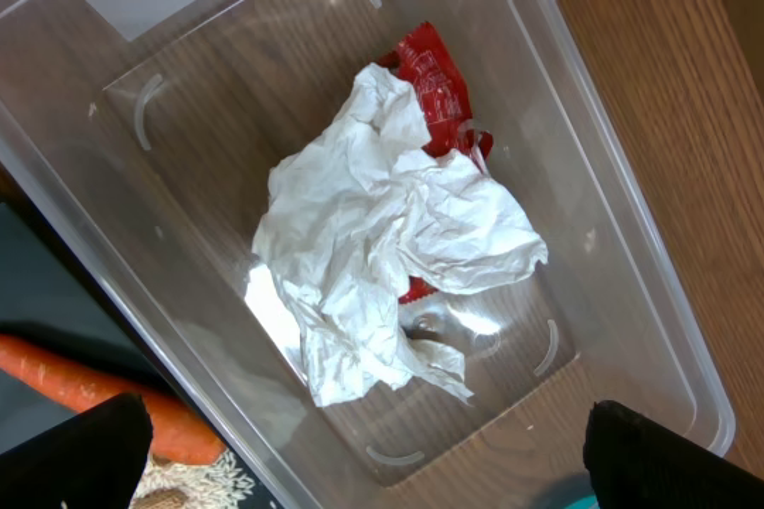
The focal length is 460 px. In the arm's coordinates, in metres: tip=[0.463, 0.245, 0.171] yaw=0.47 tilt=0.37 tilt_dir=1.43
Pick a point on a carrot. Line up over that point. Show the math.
Carrot: at (77, 386)
Spot straight below the gripper: (309, 281)
Offset right in the image: about -0.116 m
Offset up in the image: about -0.053 m
Image right, in the arm's axes = (cos(yaw), sin(yaw)) = (cos(0.47), sin(0.47)) = (0.892, 0.453)
Image up, in the arm's axes = (-sin(yaw), cos(yaw)) = (-0.453, 0.892)
Move = offset right * image right + offset up * image up = -0.116 * (0.892, 0.453) + (-0.053) * (-0.453, 0.892) = (-0.079, -0.100) m
Target = tip + move = (0.463, 0.245) + (-0.079, -0.100) = (0.384, 0.145) m
Length of the move = sqrt((-0.079)^2 + (-0.100)^2) = 0.127 m
Lined up before moving (within 0.02 m)? 0.127 >= 0.02, so no
